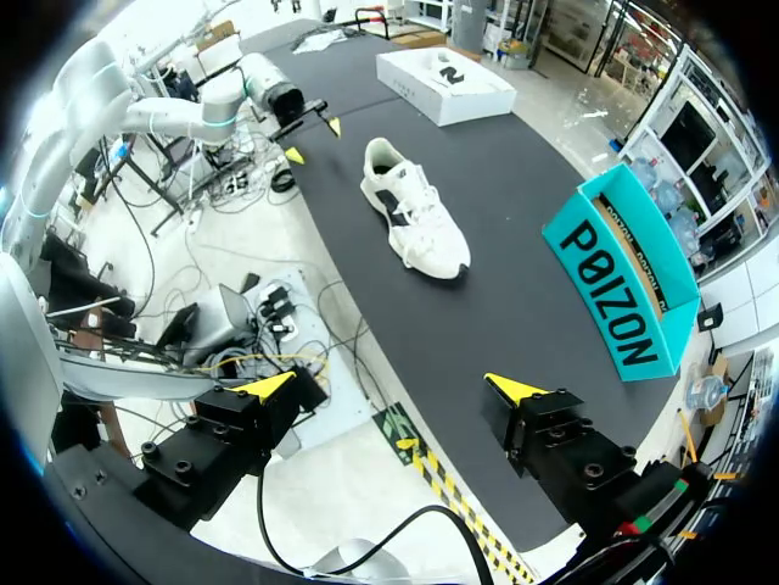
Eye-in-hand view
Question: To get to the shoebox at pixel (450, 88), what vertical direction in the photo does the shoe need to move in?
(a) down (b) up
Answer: b

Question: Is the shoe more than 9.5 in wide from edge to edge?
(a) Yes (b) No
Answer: b

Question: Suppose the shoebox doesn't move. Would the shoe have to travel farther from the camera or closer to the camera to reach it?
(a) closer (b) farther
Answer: b

